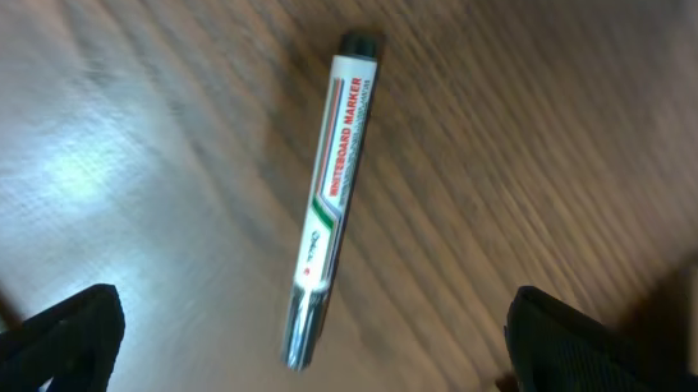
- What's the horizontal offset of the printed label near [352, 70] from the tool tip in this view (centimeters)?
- In the left-right direction, the printed label near [352, 70] is displaced from the claw by 1.5 cm to the right.
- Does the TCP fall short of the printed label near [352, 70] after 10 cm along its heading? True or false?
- false
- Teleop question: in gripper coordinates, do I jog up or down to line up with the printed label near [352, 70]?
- In gripper coordinates, the vertical direction toward the printed label near [352, 70] is up.
